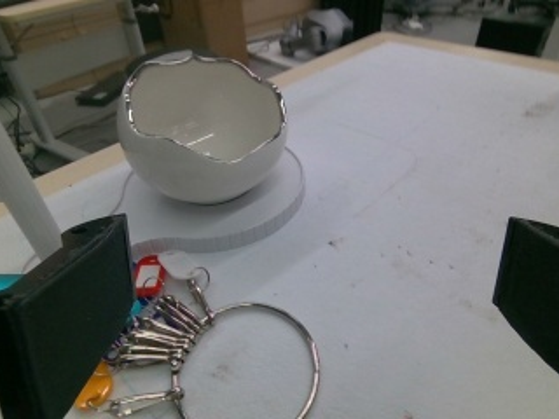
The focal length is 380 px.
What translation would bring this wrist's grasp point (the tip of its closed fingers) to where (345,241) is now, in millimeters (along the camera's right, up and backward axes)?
(43, -18, -187)

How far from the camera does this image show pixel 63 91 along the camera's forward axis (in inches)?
79.07

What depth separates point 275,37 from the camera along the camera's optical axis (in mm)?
2821

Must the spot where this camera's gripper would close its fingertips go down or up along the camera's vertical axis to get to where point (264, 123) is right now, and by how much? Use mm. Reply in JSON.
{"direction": "up", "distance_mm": 83}

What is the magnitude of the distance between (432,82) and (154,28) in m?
2.061

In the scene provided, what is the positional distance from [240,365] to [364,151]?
0.877ft

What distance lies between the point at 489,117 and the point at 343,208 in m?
0.260

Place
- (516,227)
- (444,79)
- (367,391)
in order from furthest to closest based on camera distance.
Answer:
(444,79), (367,391), (516,227)

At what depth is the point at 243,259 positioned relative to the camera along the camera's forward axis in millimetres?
289

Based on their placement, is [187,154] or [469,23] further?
[469,23]

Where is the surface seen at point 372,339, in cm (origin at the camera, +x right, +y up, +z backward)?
(5.7, -8.0, -23.3)

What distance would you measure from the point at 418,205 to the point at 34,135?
1928mm

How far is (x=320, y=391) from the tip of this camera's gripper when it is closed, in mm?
135

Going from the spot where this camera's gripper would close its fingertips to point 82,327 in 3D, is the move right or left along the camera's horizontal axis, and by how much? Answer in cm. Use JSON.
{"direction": "left", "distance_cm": 4.3}

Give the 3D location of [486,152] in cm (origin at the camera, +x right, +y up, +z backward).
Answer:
(21.7, 6.0, -39.8)

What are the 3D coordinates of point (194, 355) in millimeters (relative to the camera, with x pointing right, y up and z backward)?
(-51, -89, -229)

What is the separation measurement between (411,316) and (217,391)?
0.424 feet

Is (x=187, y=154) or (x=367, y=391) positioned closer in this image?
(x=367, y=391)

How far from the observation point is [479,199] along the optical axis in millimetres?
337

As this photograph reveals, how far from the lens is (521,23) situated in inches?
68.70

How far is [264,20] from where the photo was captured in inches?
107.94

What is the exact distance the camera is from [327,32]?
232.3 centimetres

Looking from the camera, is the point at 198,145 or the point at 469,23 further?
the point at 469,23

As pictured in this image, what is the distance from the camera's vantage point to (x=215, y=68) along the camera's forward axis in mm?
333

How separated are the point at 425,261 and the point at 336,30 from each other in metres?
2.337

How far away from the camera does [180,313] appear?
0.248 meters

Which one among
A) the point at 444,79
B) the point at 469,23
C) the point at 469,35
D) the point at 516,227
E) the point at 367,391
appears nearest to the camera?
the point at 516,227
